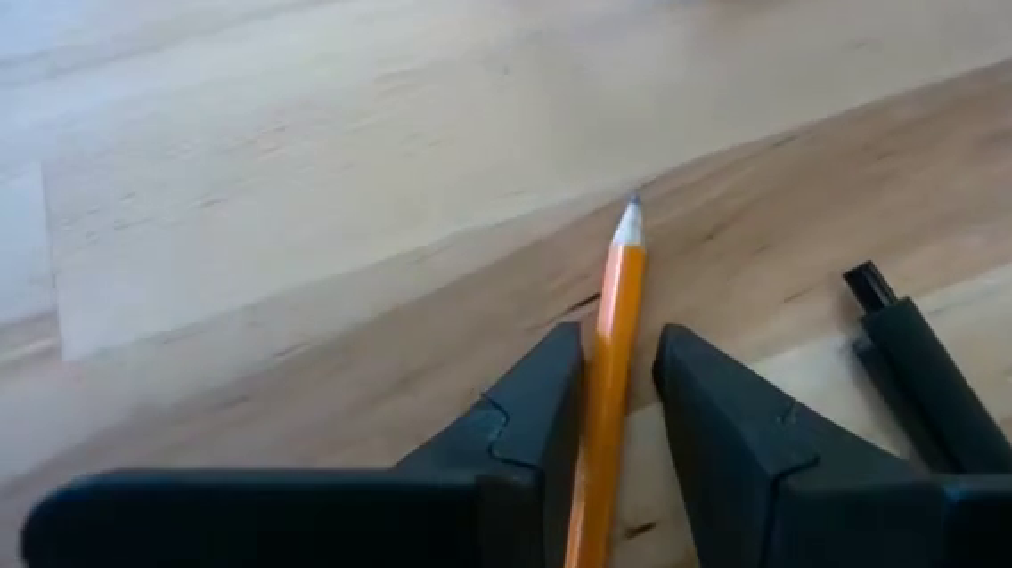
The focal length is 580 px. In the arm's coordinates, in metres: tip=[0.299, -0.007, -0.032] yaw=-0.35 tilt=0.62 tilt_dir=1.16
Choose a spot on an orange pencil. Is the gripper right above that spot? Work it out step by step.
Orange pencil: at (608, 369)
Spot straight below the gripper: (627, 358)
Error right in the image ≈ -0.006 m
Error up in the image ≈ -0.004 m
Image right, in the arm's axes = (cos(yaw), sin(yaw)) = (cos(-0.35), sin(-0.35)) = (0.939, -0.343)
Image up, in the arm's axes = (-sin(yaw), cos(yaw)) = (0.343, 0.939)
Move = error right · image right + error up · image up = -0.006 · (0.939, -0.343) + (-0.004) · (0.343, 0.939) = (-0.007, -0.002) m
Goal = tip + move = (0.299, -0.007) + (-0.007, -0.002) = (0.292, -0.009) m
Distance to move = √((-0.007)² + (-0.002)²) = 0.007 m
Lined up (within 0.02 m)? 0.007 < 0.02, so yes
